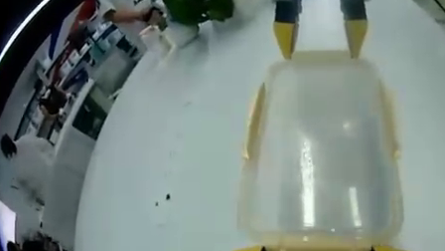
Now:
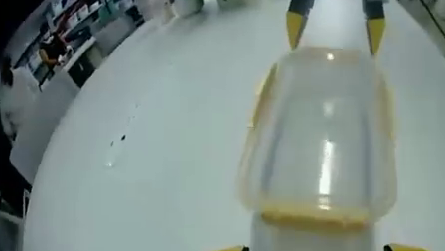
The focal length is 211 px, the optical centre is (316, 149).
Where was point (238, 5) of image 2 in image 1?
[237, 23]
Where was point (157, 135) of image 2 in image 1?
[204, 190]
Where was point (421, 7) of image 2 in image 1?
out of view
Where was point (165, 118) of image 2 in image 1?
[206, 169]
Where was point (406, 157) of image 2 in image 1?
[444, 171]
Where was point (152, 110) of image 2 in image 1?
[188, 161]
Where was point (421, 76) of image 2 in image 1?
[442, 76]
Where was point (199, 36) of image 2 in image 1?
[207, 67]
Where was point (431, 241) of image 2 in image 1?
out of view
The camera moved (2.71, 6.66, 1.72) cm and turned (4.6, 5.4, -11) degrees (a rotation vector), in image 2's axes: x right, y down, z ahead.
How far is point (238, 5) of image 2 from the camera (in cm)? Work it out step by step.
Match in image 1: (237, 23)
Lens distortion: too large to triangulate
Estimated depth ≈ 52.5 cm
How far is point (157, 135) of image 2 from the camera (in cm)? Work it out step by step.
Match in image 1: (204, 190)
Lens distortion: too large to triangulate
Estimated depth ≈ 24.2 cm
